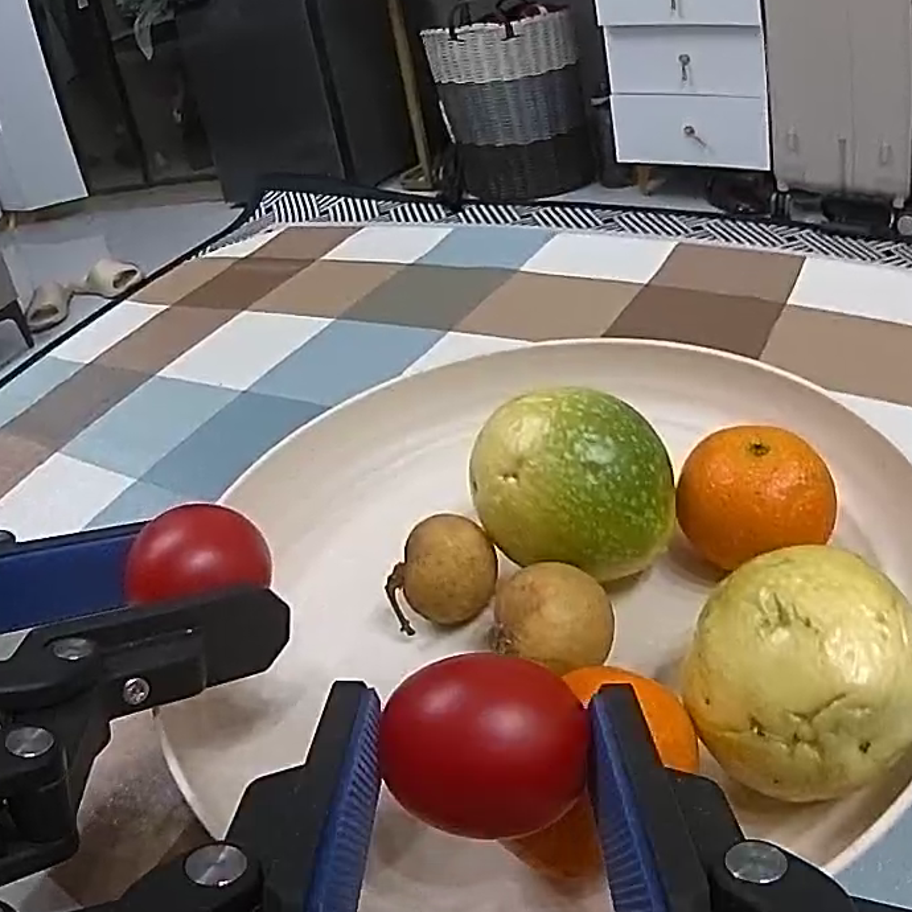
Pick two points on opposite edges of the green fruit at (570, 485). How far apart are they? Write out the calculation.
Physical size ≈ 4.8 cm
Edges: (472, 485), (674, 485)
Size in pixels = 674 - 472 = 202 px
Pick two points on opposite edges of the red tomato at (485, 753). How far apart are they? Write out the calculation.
Physical size ≈ 2.8 cm
Edges: (485, 653), (485, 838)
Size in pixels = 838 - 653 = 185 px
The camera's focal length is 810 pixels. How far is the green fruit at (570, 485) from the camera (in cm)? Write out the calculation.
Distance from the camera = focal length · physical size / size in pixels = 810 · 4.8 / 202 = 19.2 cm
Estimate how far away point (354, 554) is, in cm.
23.5
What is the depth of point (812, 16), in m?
1.235
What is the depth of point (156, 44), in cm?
210.5
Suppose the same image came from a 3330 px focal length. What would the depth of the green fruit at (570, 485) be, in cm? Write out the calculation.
Distance from the camera = focal length · physical size / size in pixels = 3330 · 4.8 / 202 = 79.1 cm
